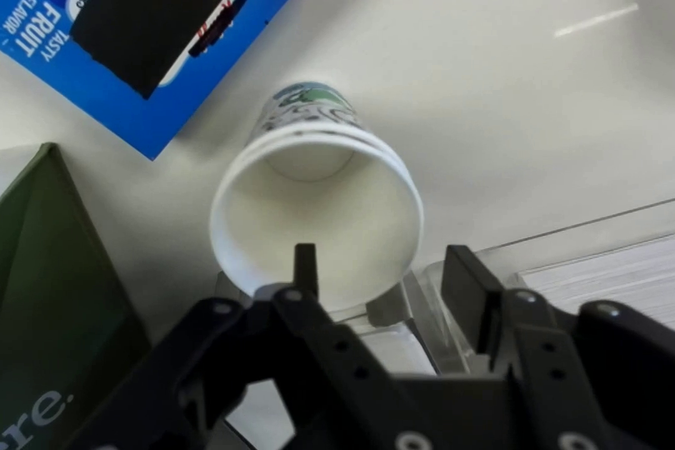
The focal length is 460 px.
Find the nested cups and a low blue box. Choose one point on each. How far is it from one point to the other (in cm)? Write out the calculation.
Nested cups: at (317, 206), depth ≈ 27.1 cm
Low blue box: at (79, 80), depth ≈ 23.8 cm
Offset in the image plane ≈ 14.0 cm
Depth offset = 27.1 - 23.8 = 3.3 cm
Distance = sqrt(offset in the image plane^2 + depth offset^2) = sqrt(14.0^2 + 3.3^2) = 14.4 cm
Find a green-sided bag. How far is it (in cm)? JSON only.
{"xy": [30, 300], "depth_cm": 29.4}
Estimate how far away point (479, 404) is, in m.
0.088
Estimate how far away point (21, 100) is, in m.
0.287
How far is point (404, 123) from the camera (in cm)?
29.6
